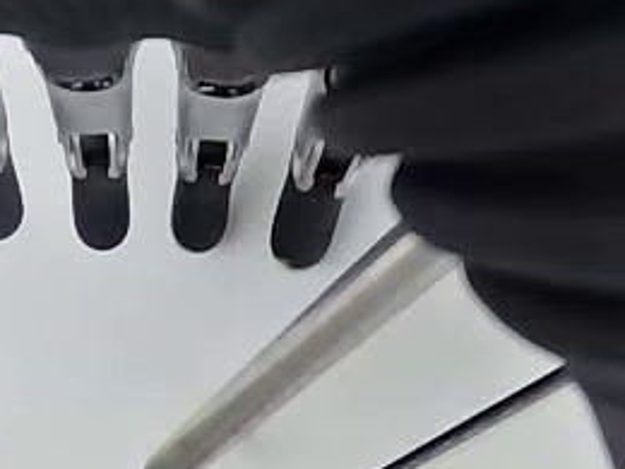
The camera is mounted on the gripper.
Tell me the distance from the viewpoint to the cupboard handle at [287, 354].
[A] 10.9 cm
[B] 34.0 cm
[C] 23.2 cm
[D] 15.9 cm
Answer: D
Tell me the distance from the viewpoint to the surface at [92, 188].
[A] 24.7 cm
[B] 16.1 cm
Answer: B
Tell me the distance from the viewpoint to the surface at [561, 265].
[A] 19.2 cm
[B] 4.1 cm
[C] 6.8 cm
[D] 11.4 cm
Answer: C
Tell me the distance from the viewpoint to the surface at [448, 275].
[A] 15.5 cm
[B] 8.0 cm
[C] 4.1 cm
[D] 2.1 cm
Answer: A
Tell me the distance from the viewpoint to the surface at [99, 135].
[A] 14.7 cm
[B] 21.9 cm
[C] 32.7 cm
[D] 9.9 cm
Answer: A
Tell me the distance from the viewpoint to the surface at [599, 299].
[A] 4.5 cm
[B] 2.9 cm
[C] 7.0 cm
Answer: C
